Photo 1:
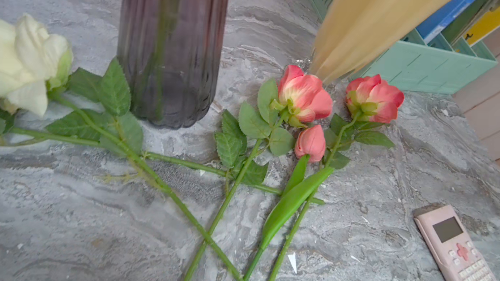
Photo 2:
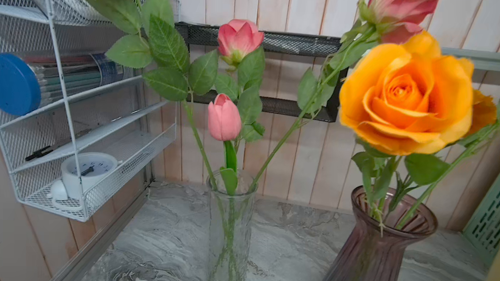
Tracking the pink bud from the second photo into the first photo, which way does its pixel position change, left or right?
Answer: right
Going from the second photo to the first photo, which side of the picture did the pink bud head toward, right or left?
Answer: right
